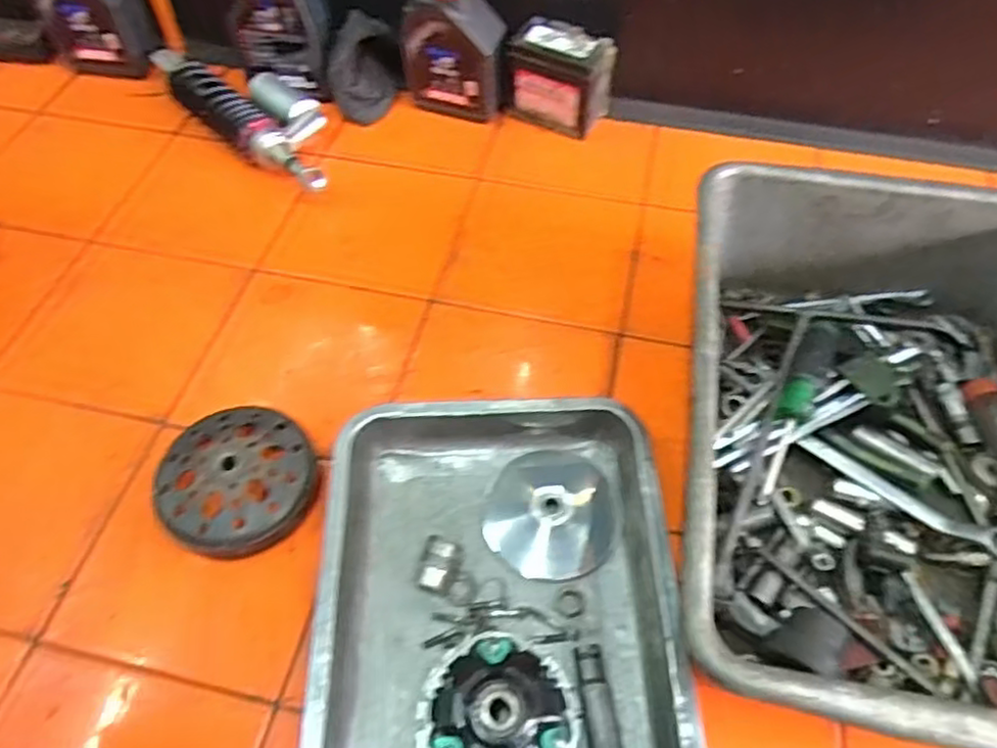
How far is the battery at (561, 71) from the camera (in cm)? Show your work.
Opposite edges: (561, 21), (561, 133)
Real size ≈ 13.9 cm
Size in pixels = 133 - 21 = 112 px
Focal length ≈ 700 px
Depth = focal length × real size / size in pixels = 700 × 13.9 / 112 = 86.9 cm
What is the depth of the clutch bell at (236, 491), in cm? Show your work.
Opposite edges: (153, 482), (319, 482)
Real size ≈ 14.0 cm
Size in pixels = 319 - 153 = 166 px
Depth = focal length × real size / size in pixels = 700 × 14.0 / 166 = 59.0 cm
